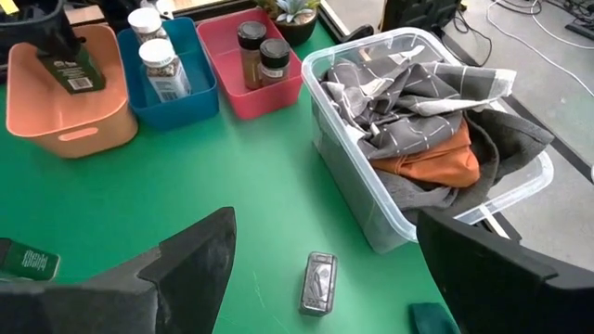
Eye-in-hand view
camera-to-pixel column 262, row 135 distance	49 cm.
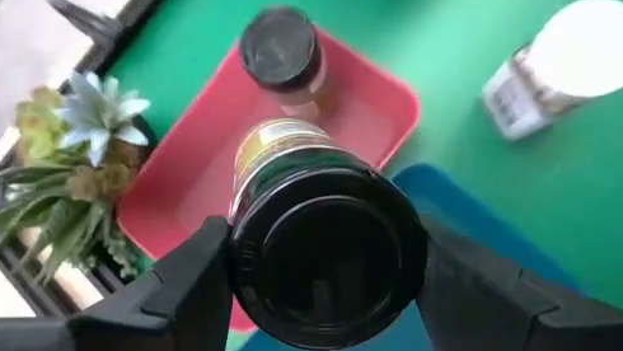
camera-to-pixel column 376, row 318 distance	9 cm.
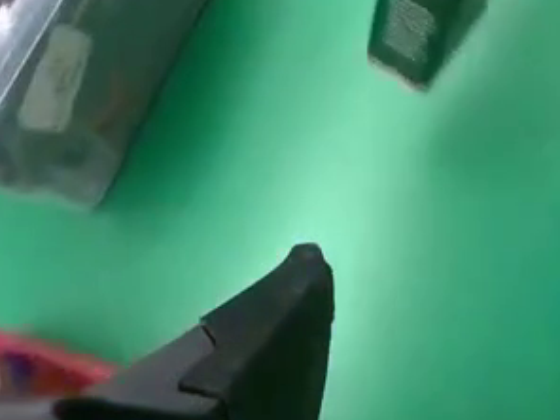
camera-to-pixel column 282, row 110 distance	39 cm.
